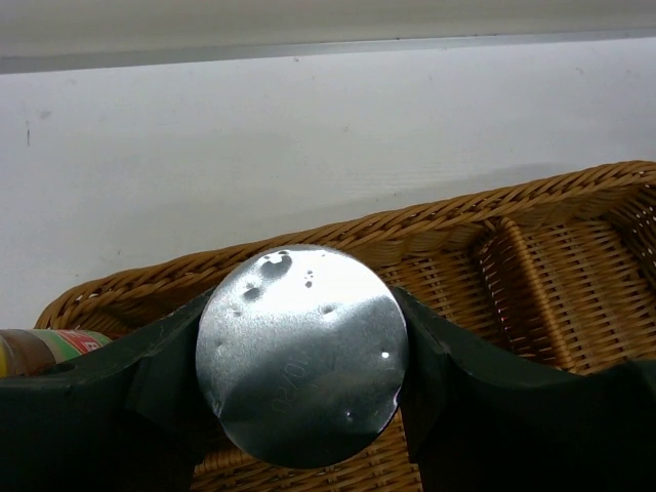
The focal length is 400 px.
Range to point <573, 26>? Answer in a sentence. The camera sees point <573, 26> at a depth of 14.8 inches.
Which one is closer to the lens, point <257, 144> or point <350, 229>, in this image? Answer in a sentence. In this photo, of point <257, 144> and point <350, 229>, the one closer to the camera is point <350, 229>.
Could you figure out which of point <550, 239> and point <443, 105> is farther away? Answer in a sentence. Of the pair point <550, 239> and point <443, 105>, the one farther out is point <443, 105>.
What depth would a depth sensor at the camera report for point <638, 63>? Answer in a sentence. The range from the camera to point <638, 63> is 13.9 inches.
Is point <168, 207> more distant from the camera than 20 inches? no
